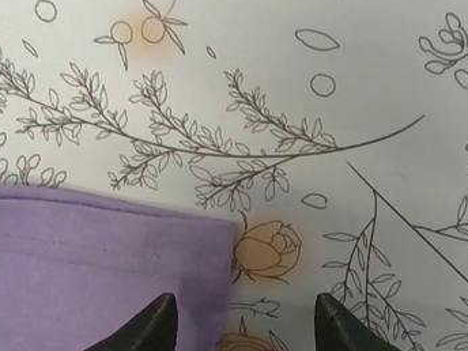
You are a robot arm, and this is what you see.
Operator: I want to know how far the lilac cloth at pixel (x=8, y=279) is from the camera. I need it in centimetres. Use a full sentence.
Robot: The z-distance from the camera to the lilac cloth at pixel (x=8, y=279) is 16.6 cm.
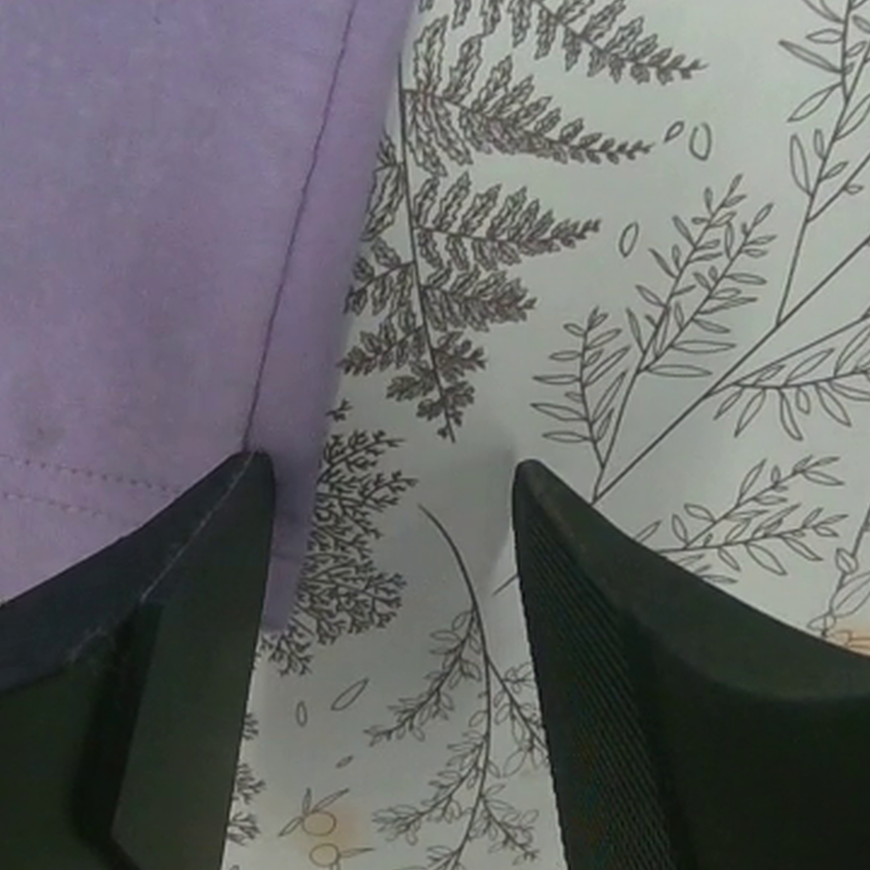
Operator: I want to know how far the lilac cloth at pixel (x=18, y=56) is from the camera. I need it in centimetres. Use a full sentence.
Robot: The z-distance from the camera to the lilac cloth at pixel (x=18, y=56) is 12.5 cm.
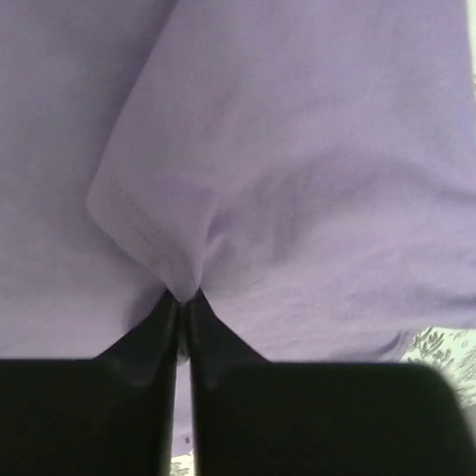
Operator: I want to know how far the lilac cloth at pixel (x=291, y=168) is from the camera. I need it in centimetres. Use a full sentence.
Robot: The z-distance from the camera to the lilac cloth at pixel (x=291, y=168) is 13.4 cm.
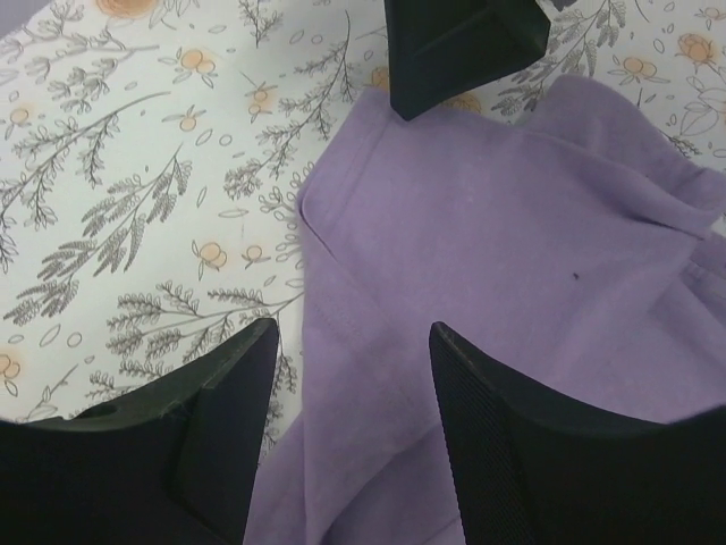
Operator: I want to know how far the lilac cloth at pixel (x=546, y=237) is from the camera. I need it in centimetres. Use a full sentence.
Robot: The z-distance from the camera to the lilac cloth at pixel (x=546, y=237) is 19.8 cm.
